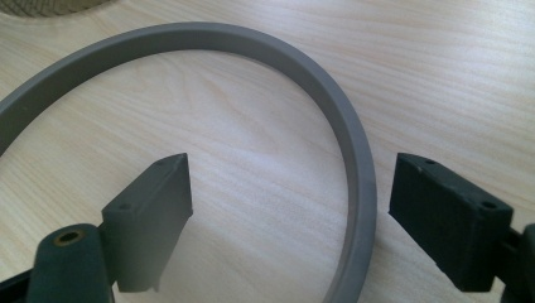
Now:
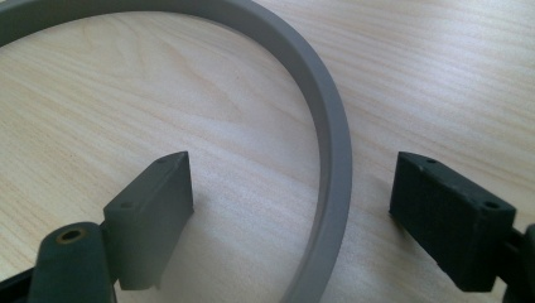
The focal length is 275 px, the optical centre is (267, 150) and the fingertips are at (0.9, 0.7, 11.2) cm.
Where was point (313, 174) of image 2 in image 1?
[343, 203]
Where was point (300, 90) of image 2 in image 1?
[328, 122]
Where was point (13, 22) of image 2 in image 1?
[83, 68]
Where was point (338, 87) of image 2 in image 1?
[363, 119]
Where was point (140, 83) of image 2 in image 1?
[188, 119]
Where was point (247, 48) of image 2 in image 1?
[280, 83]
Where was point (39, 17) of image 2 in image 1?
[102, 60]
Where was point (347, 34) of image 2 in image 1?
[370, 65]
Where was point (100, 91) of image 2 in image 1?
[155, 127]
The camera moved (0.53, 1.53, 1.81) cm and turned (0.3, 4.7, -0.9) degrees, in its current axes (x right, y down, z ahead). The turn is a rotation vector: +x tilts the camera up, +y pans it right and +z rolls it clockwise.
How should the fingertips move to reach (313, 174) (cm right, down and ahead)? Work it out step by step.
Same point in image 1: (343, 203)
Lens distortion: small
Corrected for the turn = (343, 203) rotated by (-0.3, -4.7, 0.9) degrees = (318, 204)
Parallax in y = 204 - 174 = 30 px
Pixels from centre = 204 - 150 = 54 px
Depth = (focal length × move down - pixels from centre × move ahead) / parallax = (275 × 1.53 - 54 × 1.81) / 30 = (420.75 - 97.74) / 30 = 323.01 / 30 = 10.8 cm
Right of the camera = (x - centre x) × depth / focal length = (313 - 267) × 10.8 / 275 = 1.8 cm
Down from the camera = (y - centre y) × depth / focal length = (174 - 150) × 10.8 / 275 = 0.9 cm
From the fingertips = (right, down, depth) - fingertips = (1.8, 0.9, 10.8) - (0.9, 0.7, 11.2) = (0.9, 0.2, -0.4) cm
If I closed now, would that point be between the fingertips? yes
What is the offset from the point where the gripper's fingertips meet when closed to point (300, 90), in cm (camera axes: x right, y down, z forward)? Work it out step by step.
Same point in image 1: (328, 122)
Lens distortion: small
Corrected for the turn = (328, 122) rotated by (-0.3, -4.7, 0.9) degrees = (305, 125)
Parallax in y = 125 - 90 = 35 px
Pixels from centre = 125 - 150 = -25 px
Depth = (focal length × move down - pixels from centre × move ahead) / parallax = (275 × 1.53 - (-25) × 1.81) / 35 = (420.75 - (-45.25)) / 35 = 466 / 35 = 13.3 cm
Right of the camera = (x - centre x) × depth / focal length = (300 - 267) × 13.3 / 275 = 1.6 cm
Down from the camera = (y - centre y) × depth / focal length = (90 - 150) × 13.3 / 275 = -2.9 cm
From the fingertips = (right, down, depth) - fingertips = (1.6, -2.9, 13.3) - (0.9, 0.7, 11.2) = (0.7, -3.6, 2.1) cm
If I closed now, would that point be between the fingertips? no
